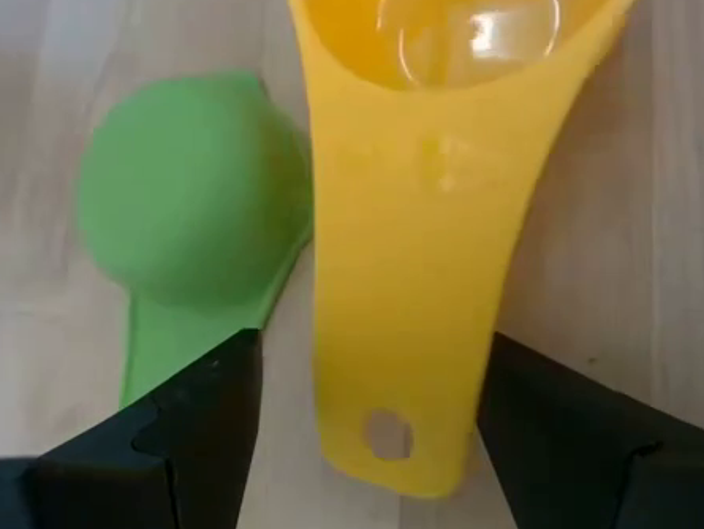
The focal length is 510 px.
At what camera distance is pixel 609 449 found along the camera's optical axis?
0.064m

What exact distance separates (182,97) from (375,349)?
0.072 m

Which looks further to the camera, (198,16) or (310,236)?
(198,16)

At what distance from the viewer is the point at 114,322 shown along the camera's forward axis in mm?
148

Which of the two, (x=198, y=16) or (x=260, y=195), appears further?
(x=198, y=16)

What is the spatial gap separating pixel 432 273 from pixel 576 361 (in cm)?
4.1

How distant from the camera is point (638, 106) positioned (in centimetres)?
10.7

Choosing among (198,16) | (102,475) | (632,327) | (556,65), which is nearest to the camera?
(102,475)

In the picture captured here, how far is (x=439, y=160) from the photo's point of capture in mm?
83

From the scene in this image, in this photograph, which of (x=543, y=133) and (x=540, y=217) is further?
(x=540, y=217)

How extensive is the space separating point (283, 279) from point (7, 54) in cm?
15.4

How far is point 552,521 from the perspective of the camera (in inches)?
3.10

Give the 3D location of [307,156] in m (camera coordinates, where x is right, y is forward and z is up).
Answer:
(-0.011, 0.130, 0.027)

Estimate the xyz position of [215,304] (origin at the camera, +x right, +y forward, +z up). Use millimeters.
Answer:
(-35, 128, -10)

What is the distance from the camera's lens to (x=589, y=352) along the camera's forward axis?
104 mm

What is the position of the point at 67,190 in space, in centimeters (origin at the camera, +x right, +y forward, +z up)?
(-9.5, 16.4, 2.4)

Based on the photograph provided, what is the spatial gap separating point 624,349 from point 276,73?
0.109 meters

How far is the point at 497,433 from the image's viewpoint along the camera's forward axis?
9.6cm

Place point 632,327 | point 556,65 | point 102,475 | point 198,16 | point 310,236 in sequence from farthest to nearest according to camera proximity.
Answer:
point 198,16, point 310,236, point 632,327, point 556,65, point 102,475

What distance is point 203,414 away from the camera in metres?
0.067

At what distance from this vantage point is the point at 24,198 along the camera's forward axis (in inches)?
6.74

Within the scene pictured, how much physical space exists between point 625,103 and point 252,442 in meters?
0.101

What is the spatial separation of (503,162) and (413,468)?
2.18 inches
